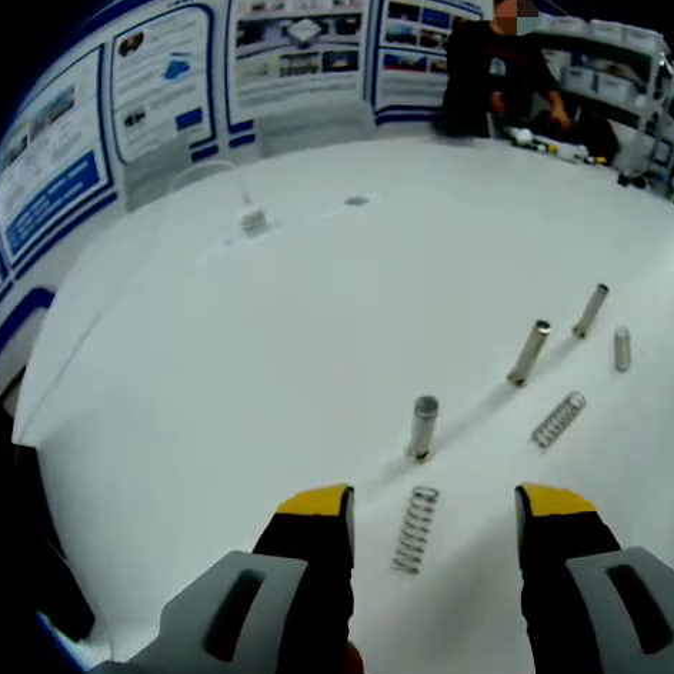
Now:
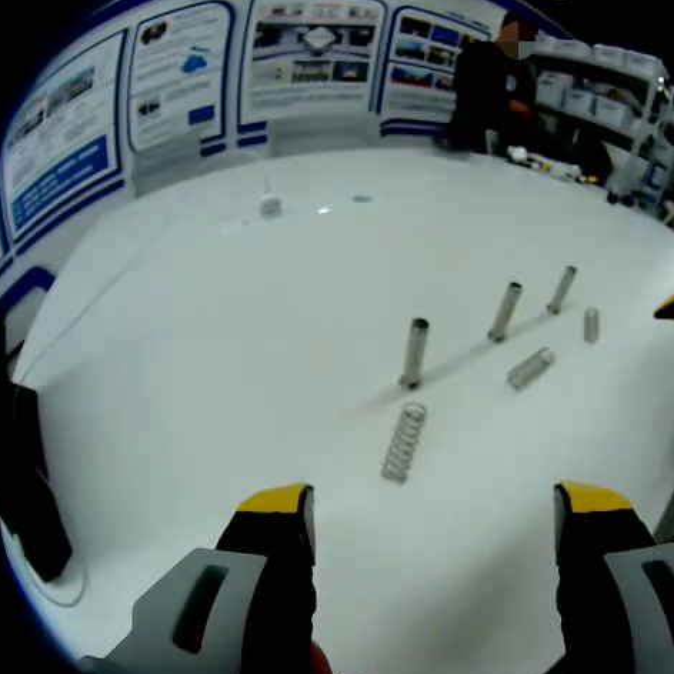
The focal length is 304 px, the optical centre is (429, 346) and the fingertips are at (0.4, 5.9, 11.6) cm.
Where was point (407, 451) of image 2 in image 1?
[420, 537]
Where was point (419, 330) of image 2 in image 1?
[425, 415]
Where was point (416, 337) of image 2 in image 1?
[421, 424]
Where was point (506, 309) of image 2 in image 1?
[530, 353]
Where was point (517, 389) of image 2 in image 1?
[544, 448]
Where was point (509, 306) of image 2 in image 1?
[533, 350]
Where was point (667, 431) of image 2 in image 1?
out of view
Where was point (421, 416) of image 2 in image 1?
[434, 497]
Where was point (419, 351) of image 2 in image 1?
[426, 435]
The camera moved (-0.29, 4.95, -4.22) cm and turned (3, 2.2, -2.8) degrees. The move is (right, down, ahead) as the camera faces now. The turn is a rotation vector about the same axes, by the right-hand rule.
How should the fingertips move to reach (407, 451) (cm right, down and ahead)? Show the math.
In image 1: (420, 537)
Lens distortion: too large to triangulate
Depth by eye ≈ 18.5 cm
Right of the camera ≈ -1.3 cm
Down from the camera ≈ 6.7 cm
Offset = (right, down, depth) - fingertips = (-1.3, 6.7, 18.5) - (0.4, 5.9, 11.6) = (-1.7, 0.8, 6.9) cm
Would the fingertips close on that exact spot? no
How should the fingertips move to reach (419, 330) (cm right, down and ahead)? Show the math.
In image 1: (425, 415)
Lens distortion: small
Corrected for the turn = (425, 415) rotated by (-3, -2.2, 2.8) degrees = (409, 431)
Disparity in y = 431 - 330 = 101 px
Pixels from centre = 431 - 346 = 85 px
Depth = (focal length · move down - pixels from centre · move ahead) / disparity = (304 · 4.95 - 85 · (-4.22)) / 101 = (1504.8 - (-358.7)) / 101 = 1863.5 / 101 = 18.5 cm
Right of the camera = (x - centre x) · depth / focal length = (419 - 429) · 18.5 / 304 = -0.6 cm
Down from the camera = (y - centre y) · depth / focal length = (330 - 346) · 18.5 / 304 = -1.0 cm
Offset = (right, down, depth) - fingertips = (-0.6, -1.0, 18.5) - (0.4, 5.9, 11.6) = (-1.0, -6.9, 6.9) cm
Would the fingertips close on that exact spot? no
